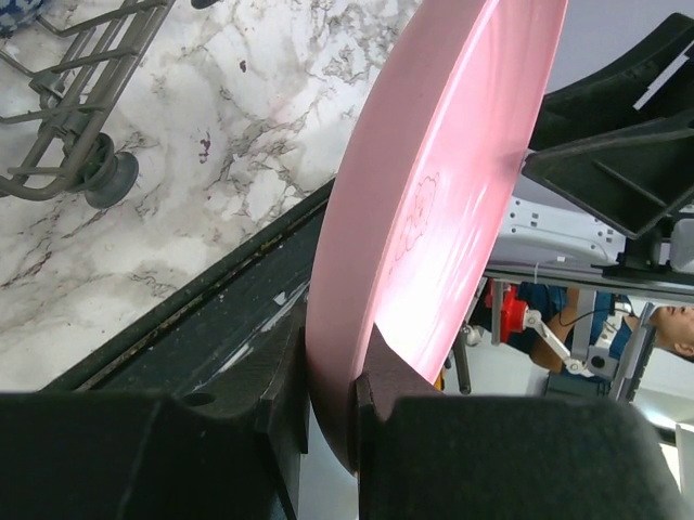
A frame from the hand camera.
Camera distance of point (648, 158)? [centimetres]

Roughly 22.3cm from the viewpoint.

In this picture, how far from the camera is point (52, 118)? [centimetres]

It's 17.7cm away.

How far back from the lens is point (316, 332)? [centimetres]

It's roughly 10.0cm from the lens.

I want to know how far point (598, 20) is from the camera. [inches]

It's about 24.2in away.

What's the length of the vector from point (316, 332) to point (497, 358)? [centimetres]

I'd say 290.0cm.

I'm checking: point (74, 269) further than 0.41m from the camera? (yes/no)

No.

